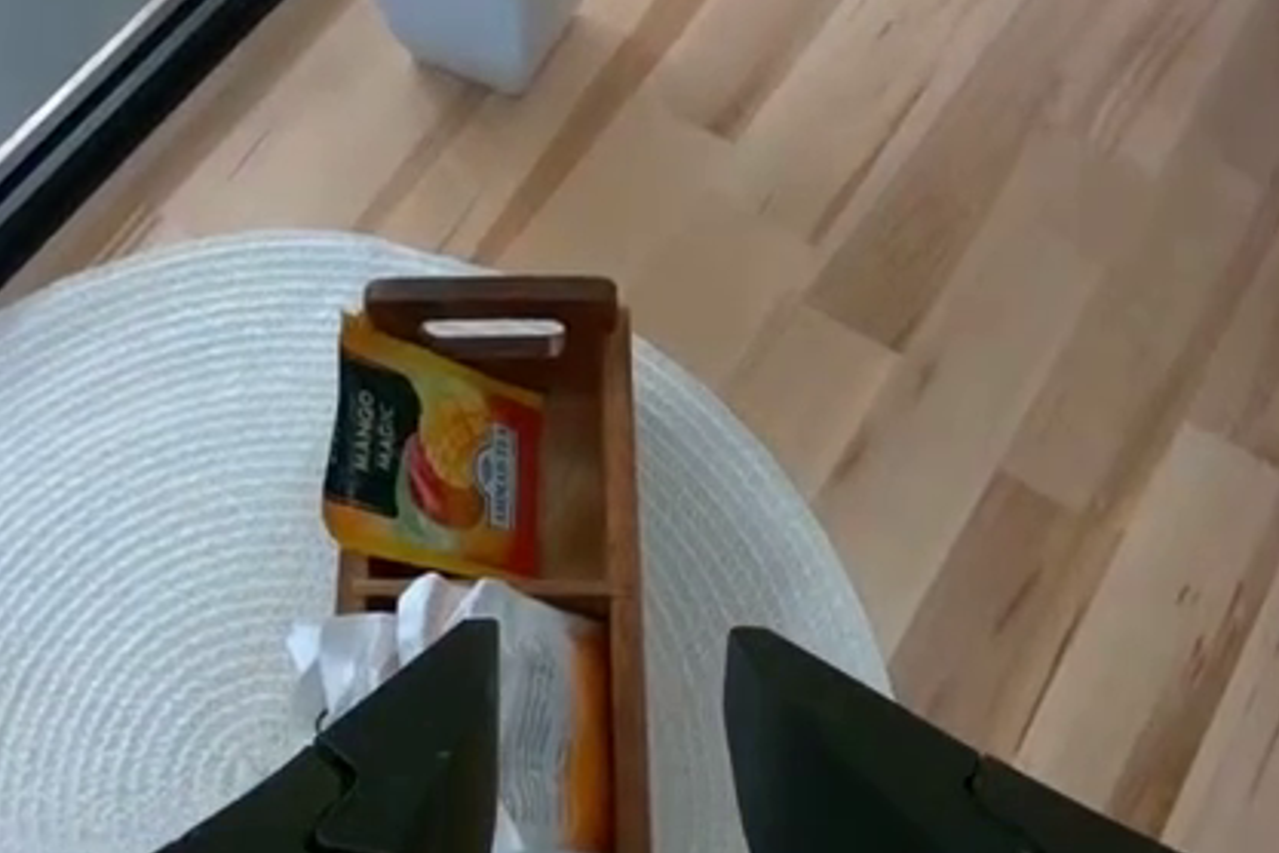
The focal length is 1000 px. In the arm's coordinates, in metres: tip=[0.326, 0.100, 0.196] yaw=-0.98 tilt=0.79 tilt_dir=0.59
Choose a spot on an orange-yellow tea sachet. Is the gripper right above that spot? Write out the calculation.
Orange-yellow tea sachet: at (434, 443)
Spot straight below the gripper: (587, 837)
Offset right in the image ≈ -0.043 m
Offset up in the image ≈ 0.108 m
Image right, in the arm's axes = (cos(yaw), sin(yaw)) = (cos(-0.98), sin(-0.98)) = (0.557, -0.830)
Image up, in the arm's axes = (-sin(yaw), cos(yaw)) = (0.830, 0.557)
Move = offset right × image right + offset up × image up = -0.043 × (0.557, -0.830) + 0.108 × (0.830, 0.557) = (0.066, 0.096) m
Target = tip + move = (0.326, 0.100) + (0.066, 0.096) = (0.392, 0.196) m
Length of the move = √(0.066² + 0.096²) = 0.116 m
Lined up (within 0.02 m)? 0.116 ≥ 0.02, so no
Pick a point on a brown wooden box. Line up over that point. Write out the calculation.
Brown wooden box: at (572, 366)
Spot straight below the gripper: (587, 837)
Offset right in the image ≈ -0.002 m
Offset up in the image ≈ 0.141 m
Image right, in the arm's axes = (cos(yaw), sin(yaw)) = (cos(-0.98), sin(-0.98)) = (0.557, -0.830)
Image up, in the arm's axes = (-sin(yaw), cos(yaw)) = (0.830, 0.557)
Move = offset right × image right + offset up × image up = -0.002 × (0.557, -0.830) + 0.141 × (0.830, 0.557) = (0.116, 0.080) m
Target = tip + move = (0.326, 0.100) + (0.116, 0.080) = (0.442, 0.180) m
Length of the move = √(0.116² + 0.080²) = 0.141 m
Lined up to begin with (within 0.02 m)? 0.141 ≥ 0.02, so no
